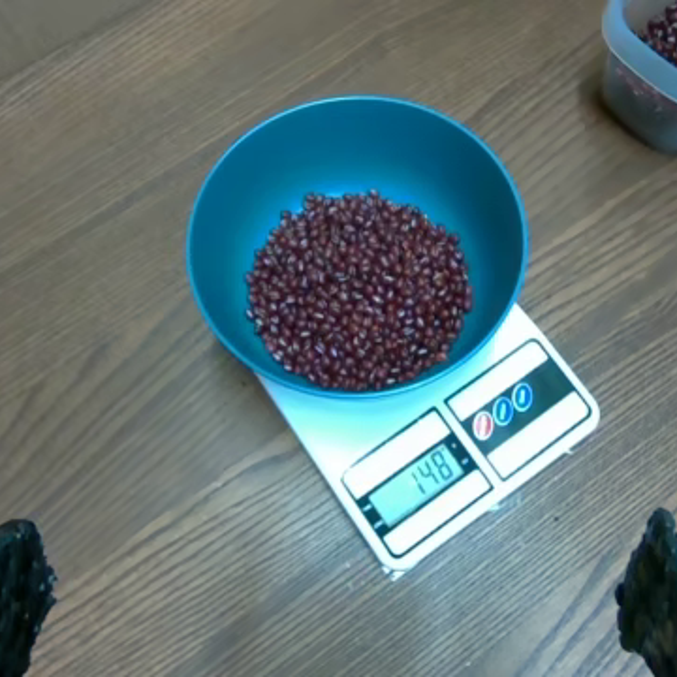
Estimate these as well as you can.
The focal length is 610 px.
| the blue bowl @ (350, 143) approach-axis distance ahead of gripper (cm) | 29 |
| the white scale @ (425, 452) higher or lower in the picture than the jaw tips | higher |
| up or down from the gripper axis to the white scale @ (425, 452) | down |
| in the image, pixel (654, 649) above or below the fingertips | below |
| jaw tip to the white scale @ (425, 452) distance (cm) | 25 |
